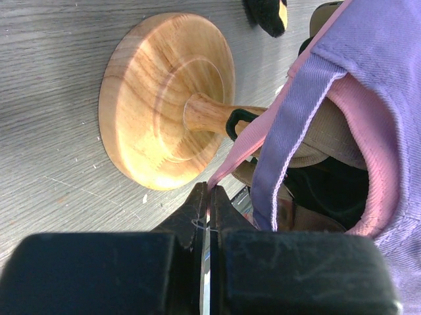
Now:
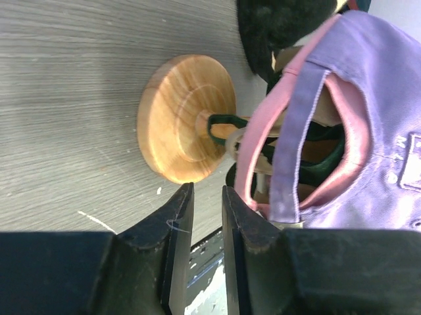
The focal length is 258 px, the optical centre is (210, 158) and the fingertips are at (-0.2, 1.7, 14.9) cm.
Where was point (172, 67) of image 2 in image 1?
[140, 42]
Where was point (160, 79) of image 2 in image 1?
[125, 62]
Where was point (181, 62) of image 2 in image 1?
[153, 31]
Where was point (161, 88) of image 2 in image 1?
[127, 77]
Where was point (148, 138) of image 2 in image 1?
[119, 150]
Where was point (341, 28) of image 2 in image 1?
out of view
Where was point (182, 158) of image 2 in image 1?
[170, 161]
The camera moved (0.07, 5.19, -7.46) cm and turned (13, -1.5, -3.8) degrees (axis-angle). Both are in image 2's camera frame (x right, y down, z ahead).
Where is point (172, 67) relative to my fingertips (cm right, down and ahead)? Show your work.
In image 1: (140, 42)
Lens distortion: small
Corrected for the turn = (140, 42) rotated by (-13, 1.5, 3.8) degrees = (157, 104)
Parallax in y = 104 - 67 = 37 px
Pixels from centre = 104 - 158 = -54 px
Depth = (focal length * move down - pixels from centre * move ahead) / parallax = (258 * 5.19 - (-54) * (-7.46)) / 37 = (1339.02 - 402.84) / 37 = 936.18 / 37 = 25.3 cm
Right of the camera = (x - centre x) * depth / focal length = (172 - 210) * 25.3 / 258 = -3.7 cm
Down from the camera = (y - centre y) * depth / focal length = (67 - 158) * 25.3 / 258 = -8.9 cm
Offset = (right, down, depth) - fingertips = (-3.7, -8.9, 25.3) - (-0.2, 1.7, 14.9) = (-3.5, -10.6, 10.4) cm
If I closed now, would that point be between the fingertips? no
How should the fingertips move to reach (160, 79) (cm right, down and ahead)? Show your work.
In image 1: (125, 62)
Lens distortion: small
Corrected for the turn = (125, 62) rotated by (-13, 1.5, 3.8) degrees = (141, 120)
Parallax in y = 120 - 79 = 41 px
Pixels from centre = 120 - 158 = -38 px
Depth = (focal length * move down - pixels from centre * move ahead) / parallax = (258 * 5.19 - (-38) * (-7.46)) / 41 = (1339.02 - 283.48) / 41 = 1055.54 / 41 = 25.7 cm
Right of the camera = (x - centre x) * depth / focal length = (160 - 210) * 25.7 / 258 = -5.0 cm
Down from the camera = (y - centre y) * depth / focal length = (79 - 158) * 25.7 / 258 = -7.9 cm
Offset = (right, down, depth) - fingertips = (-5.0, -7.9, 25.7) - (-0.2, 1.7, 14.9) = (-4.8, -9.6, 10.8) cm
If I closed now, would that point be between the fingertips? no
